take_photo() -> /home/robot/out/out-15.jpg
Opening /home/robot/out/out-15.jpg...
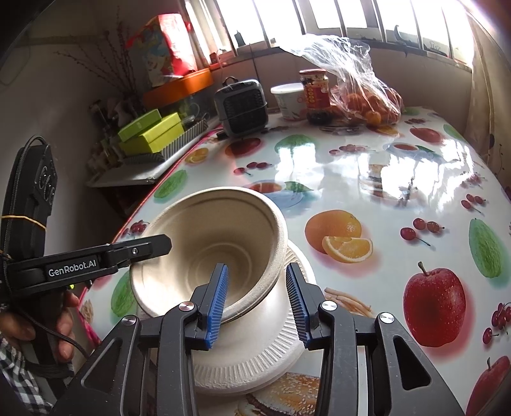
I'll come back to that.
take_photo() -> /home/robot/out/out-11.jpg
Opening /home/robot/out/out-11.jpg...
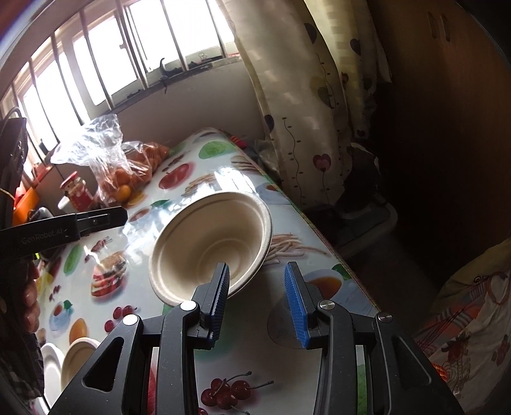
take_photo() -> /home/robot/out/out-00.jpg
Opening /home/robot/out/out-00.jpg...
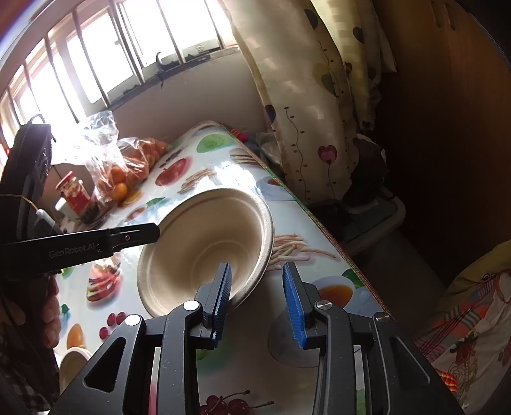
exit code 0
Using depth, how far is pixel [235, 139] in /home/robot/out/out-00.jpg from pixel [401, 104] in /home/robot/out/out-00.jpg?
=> 60.6 centimetres
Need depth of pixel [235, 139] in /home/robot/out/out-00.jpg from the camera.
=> 40.6 centimetres
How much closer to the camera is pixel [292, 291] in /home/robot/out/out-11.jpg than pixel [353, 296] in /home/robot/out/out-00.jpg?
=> 3.7 centimetres
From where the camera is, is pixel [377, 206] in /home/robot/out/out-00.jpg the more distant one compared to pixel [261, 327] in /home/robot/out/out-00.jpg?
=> Yes
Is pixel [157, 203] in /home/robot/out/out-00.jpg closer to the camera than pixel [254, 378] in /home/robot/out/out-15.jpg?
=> No
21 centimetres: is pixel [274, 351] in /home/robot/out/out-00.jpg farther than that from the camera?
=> No
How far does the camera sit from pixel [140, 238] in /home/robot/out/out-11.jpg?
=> 28.3 centimetres
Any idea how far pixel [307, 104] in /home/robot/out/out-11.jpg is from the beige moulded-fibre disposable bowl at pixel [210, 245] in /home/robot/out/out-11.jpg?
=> 33.7 centimetres
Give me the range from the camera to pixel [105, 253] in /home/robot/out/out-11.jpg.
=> 28.1 centimetres
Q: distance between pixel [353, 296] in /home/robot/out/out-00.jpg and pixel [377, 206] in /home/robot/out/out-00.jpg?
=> 55.3 centimetres
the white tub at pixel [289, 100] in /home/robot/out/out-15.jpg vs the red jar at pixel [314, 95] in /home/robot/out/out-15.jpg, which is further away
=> The white tub
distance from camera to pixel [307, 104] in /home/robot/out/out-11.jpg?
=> 35.1 centimetres
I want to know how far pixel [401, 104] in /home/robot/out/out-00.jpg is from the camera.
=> 46.1 centimetres
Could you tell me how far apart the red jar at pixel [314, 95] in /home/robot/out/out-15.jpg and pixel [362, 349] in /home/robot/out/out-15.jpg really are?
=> 45.3 centimetres
